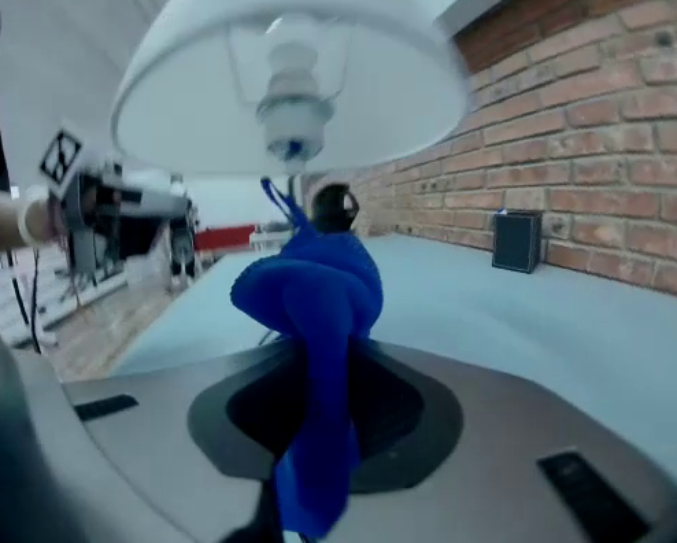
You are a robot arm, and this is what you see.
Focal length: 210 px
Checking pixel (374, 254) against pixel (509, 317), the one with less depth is pixel (509, 317).
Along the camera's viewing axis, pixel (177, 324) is 290 millimetres out.
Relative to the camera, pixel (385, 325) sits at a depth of 275 millimetres.
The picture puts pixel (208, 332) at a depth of 273 millimetres.
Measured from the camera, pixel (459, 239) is 641 millimetres away.
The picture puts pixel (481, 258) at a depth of 491 millimetres.
